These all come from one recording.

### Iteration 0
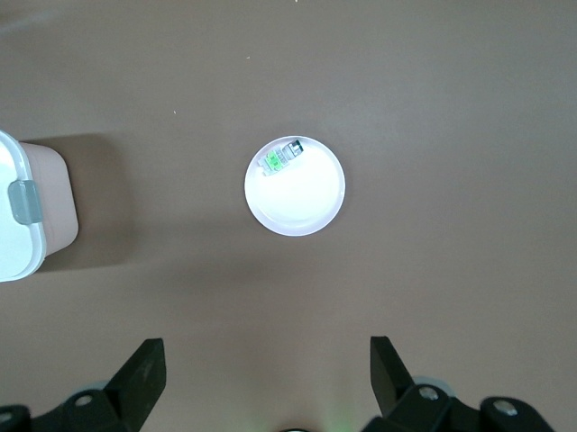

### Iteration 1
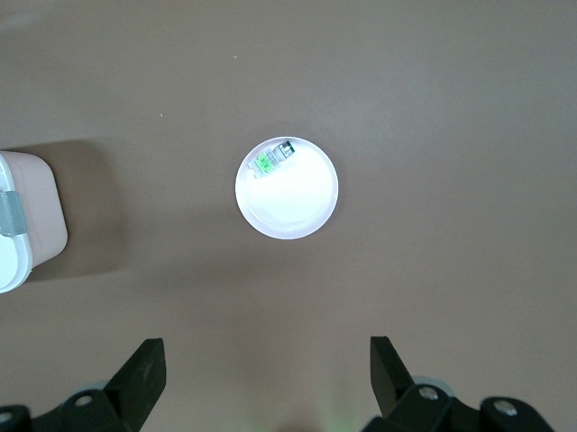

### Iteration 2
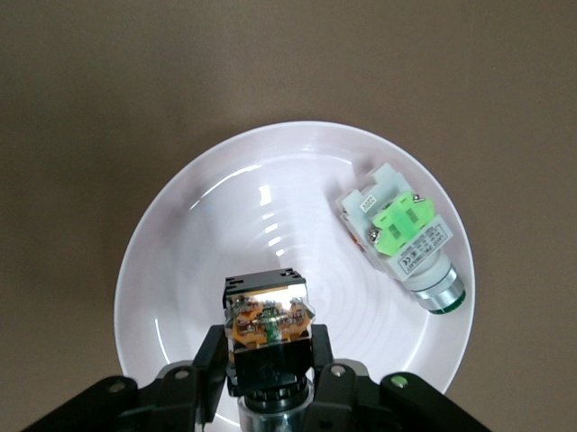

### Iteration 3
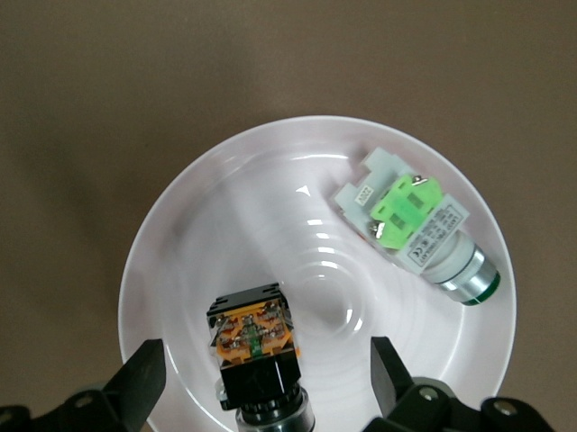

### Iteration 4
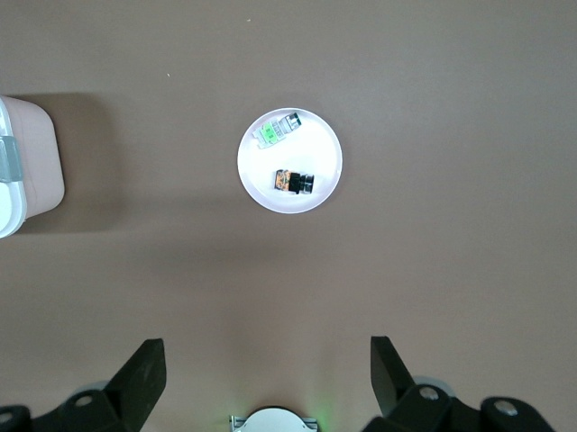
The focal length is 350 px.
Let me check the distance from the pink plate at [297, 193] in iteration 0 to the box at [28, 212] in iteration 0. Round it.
Approx. 43 cm.
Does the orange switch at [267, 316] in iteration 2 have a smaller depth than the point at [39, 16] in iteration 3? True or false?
True.
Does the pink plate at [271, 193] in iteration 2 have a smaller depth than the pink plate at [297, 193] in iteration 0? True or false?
True.
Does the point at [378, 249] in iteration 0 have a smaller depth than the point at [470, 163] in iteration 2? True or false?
False.
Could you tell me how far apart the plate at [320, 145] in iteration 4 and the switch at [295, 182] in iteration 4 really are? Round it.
Approx. 8 cm.
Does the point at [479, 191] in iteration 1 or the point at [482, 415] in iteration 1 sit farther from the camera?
The point at [479, 191] in iteration 1.
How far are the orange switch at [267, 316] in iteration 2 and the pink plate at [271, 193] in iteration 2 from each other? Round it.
Approx. 7 cm.
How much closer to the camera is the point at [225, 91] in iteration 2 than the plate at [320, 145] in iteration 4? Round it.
45 cm.
